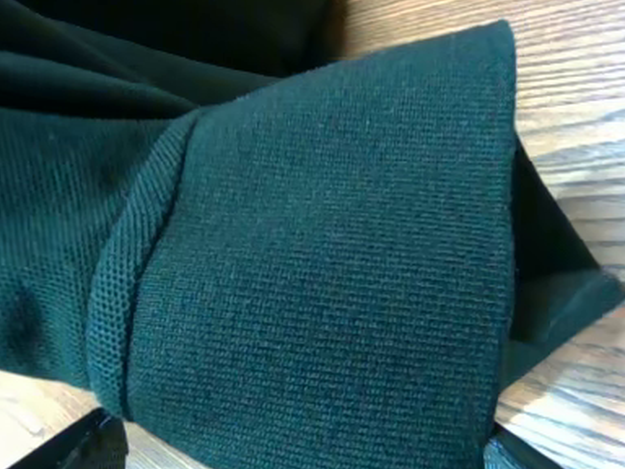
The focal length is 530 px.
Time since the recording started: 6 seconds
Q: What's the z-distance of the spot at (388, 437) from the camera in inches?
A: 3.3
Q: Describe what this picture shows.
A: A close-up of dark green knit fabric with a raised seam, lying folded on a light wood-grain surface, with dark gripper tips at the bottom edge.
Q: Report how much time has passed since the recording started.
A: 6 seconds
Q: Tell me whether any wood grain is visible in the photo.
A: Yes, it is.
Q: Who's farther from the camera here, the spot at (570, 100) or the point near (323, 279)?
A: spot at (570, 100)
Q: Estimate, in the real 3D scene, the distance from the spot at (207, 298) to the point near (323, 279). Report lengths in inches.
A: 0.8
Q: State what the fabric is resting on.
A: A wooden surface
